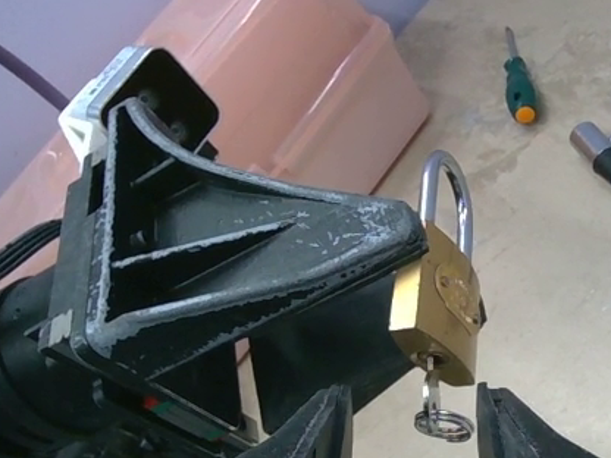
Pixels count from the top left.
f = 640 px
Given the spot at pixel (591, 344) and the spot at pixel (488, 59), the farther one from the lens is the spot at pixel (488, 59).
The z-distance from the camera to the spot at pixel (134, 121) is 0.218 m.
A string stretched from the spot at pixel (384, 436) to the spot at pixel (284, 237) would measure 0.343 m.
